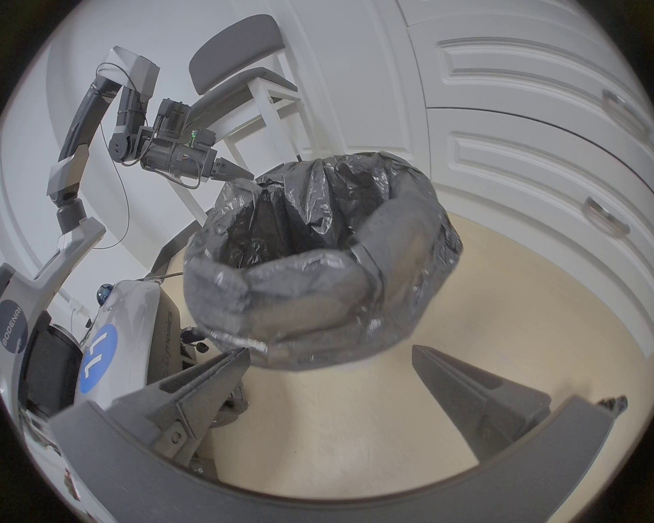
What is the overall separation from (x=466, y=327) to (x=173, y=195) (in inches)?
61.28

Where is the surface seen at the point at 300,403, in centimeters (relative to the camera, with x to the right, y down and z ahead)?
(-4.1, 22.6, 23.3)

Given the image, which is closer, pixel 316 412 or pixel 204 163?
pixel 316 412

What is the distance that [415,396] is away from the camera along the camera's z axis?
19.4 cm

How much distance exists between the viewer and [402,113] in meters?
0.33

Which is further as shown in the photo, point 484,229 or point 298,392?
point 484,229

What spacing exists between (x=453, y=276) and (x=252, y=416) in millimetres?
454

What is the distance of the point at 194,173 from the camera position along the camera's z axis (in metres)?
0.26

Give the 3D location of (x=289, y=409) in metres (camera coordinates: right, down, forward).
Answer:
(-0.059, 0.238, 0.229)

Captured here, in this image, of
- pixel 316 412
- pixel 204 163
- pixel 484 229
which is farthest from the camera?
pixel 484 229

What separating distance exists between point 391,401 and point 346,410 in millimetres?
66

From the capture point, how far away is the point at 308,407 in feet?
0.74

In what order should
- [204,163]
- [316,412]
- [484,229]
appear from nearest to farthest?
1. [316,412]
2. [204,163]
3. [484,229]

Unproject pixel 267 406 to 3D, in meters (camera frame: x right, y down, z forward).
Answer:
(-0.101, 0.246, 0.240)

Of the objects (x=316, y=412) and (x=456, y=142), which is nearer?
(x=316, y=412)

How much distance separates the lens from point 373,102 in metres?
0.36

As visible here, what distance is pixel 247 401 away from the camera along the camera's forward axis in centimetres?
24.9

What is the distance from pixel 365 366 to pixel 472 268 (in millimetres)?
279

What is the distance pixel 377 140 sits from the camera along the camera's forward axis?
1.477 feet

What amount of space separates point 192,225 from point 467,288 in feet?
5.05

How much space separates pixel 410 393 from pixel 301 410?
0.550 ft

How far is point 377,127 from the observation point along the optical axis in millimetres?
415

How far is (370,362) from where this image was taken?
0.26 m
